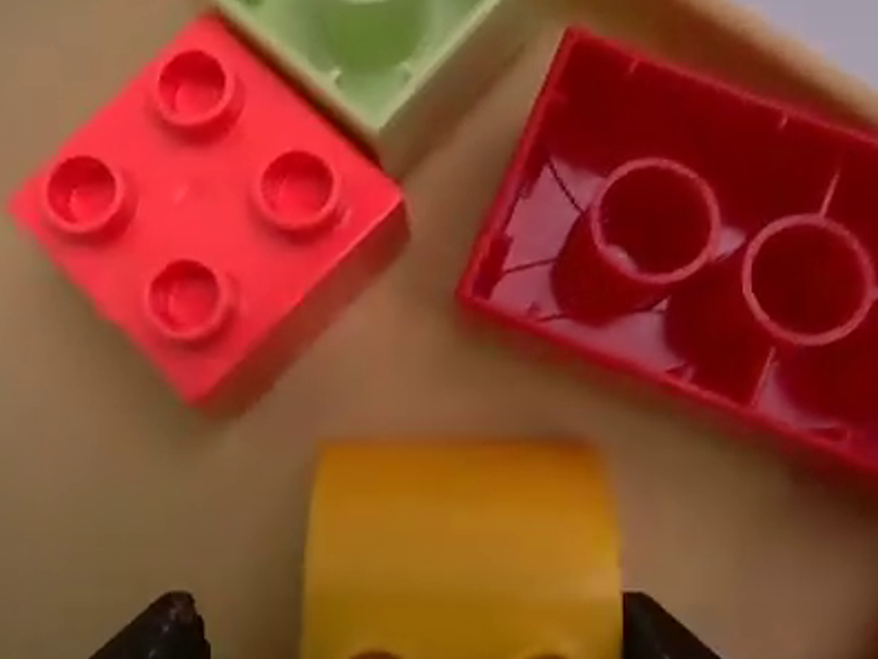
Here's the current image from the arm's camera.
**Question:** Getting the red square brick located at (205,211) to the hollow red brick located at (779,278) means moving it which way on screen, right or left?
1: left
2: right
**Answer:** 2

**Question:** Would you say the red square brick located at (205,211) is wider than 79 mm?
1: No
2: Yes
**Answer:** 1

